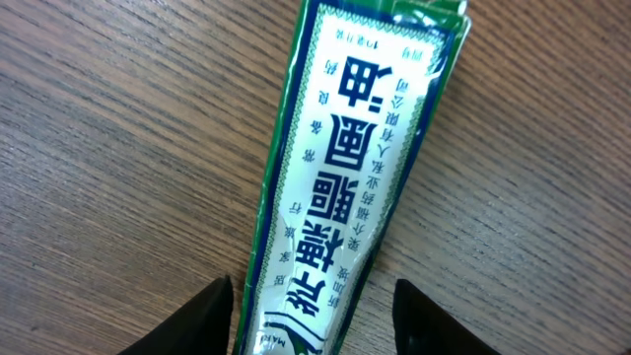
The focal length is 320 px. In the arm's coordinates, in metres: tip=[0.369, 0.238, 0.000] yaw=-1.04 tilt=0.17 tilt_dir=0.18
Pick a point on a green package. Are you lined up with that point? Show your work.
Green package: pixel (376, 48)
Spot straight below the gripper: (311, 294)
Error right in the image ≈ 0.010 m
Error up in the image ≈ 0.066 m
Image right, in the arm's axes = (cos(yaw), sin(yaw)) = (cos(-1.04), sin(-1.04)) = (0.506, -0.862)
Image up, in the arm's axes = (-sin(yaw), cos(yaw)) = (0.862, 0.506)
Move = error right * image right + error up * image up = 0.010 * (0.506, -0.862) + 0.066 * (0.862, 0.506) = (0.062, 0.025) m
Goal = tip + move = (0.369, 0.238) + (0.062, 0.025) = (0.431, 0.263) m
Distance to move = sqrt(0.062^2 + 0.025^2) = 0.067 m
Lined up (within 0.02 m)? 0.067 >= 0.02, so no
